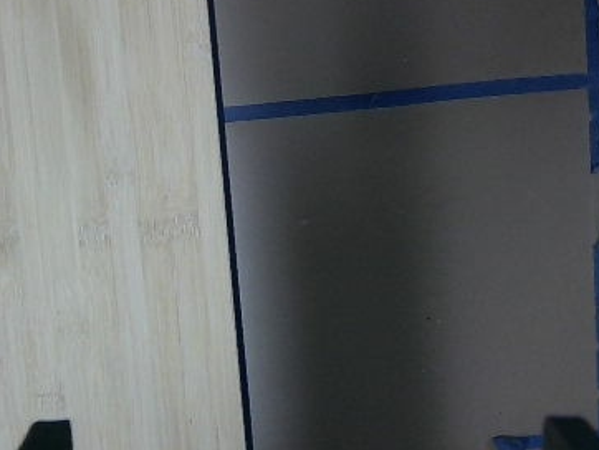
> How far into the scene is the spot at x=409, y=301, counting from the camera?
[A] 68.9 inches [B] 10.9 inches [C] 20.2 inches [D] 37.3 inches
[C] 20.2 inches
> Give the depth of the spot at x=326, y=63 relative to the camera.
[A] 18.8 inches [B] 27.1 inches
[A] 18.8 inches
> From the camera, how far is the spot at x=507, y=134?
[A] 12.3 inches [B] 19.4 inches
[B] 19.4 inches
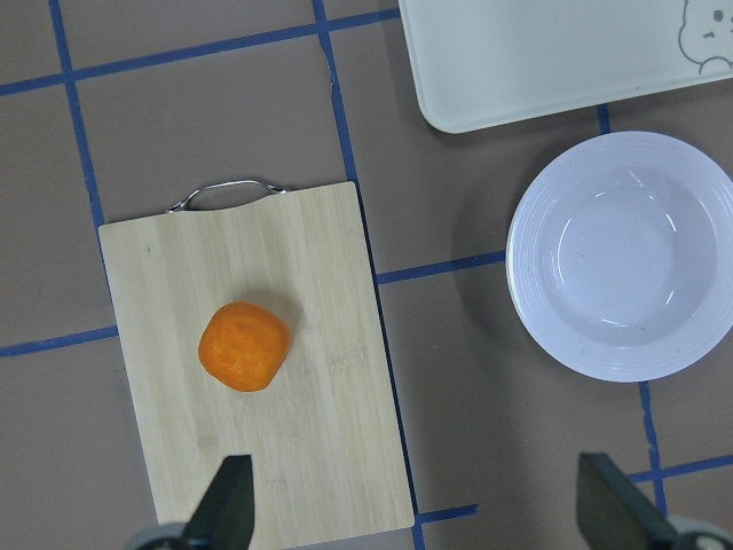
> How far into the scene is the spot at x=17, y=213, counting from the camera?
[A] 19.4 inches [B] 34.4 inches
[A] 19.4 inches
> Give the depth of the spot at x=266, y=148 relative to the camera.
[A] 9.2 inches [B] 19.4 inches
[B] 19.4 inches
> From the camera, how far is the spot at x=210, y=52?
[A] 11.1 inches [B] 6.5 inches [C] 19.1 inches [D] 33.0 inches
[C] 19.1 inches
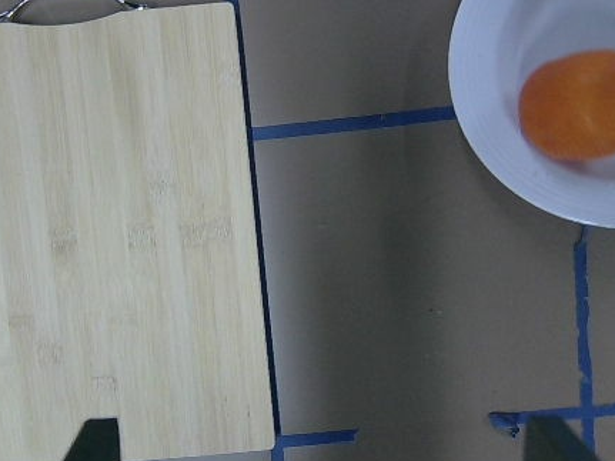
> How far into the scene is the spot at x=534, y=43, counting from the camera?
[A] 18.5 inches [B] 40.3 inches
[A] 18.5 inches
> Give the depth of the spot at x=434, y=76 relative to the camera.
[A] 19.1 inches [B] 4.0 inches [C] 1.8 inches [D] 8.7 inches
[A] 19.1 inches
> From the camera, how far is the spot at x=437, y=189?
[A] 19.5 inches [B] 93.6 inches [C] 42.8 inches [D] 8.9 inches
[A] 19.5 inches
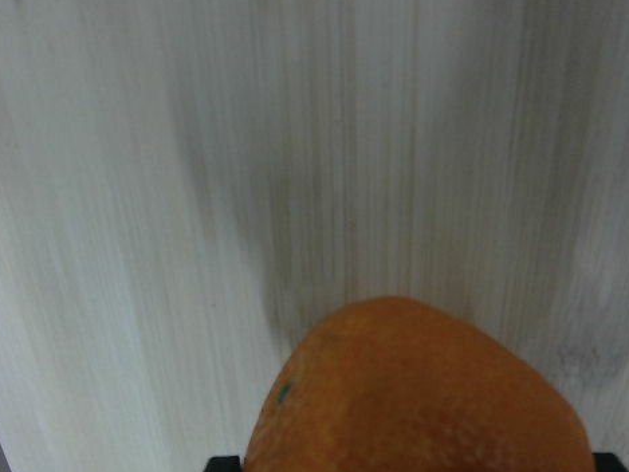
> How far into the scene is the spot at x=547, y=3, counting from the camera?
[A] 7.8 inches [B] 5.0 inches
[B] 5.0 inches
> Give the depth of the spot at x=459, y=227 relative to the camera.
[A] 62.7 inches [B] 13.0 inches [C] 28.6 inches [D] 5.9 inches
[D] 5.9 inches
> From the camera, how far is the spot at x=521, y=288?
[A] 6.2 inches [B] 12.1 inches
[A] 6.2 inches
